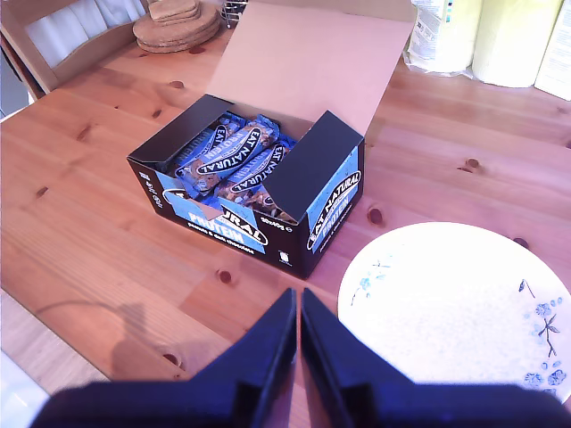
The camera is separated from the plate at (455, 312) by 36.0 cm.
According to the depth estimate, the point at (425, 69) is 64.6 cm from the camera.
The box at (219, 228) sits 44.2 cm from the camera.
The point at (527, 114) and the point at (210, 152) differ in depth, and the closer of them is the point at (210, 152).
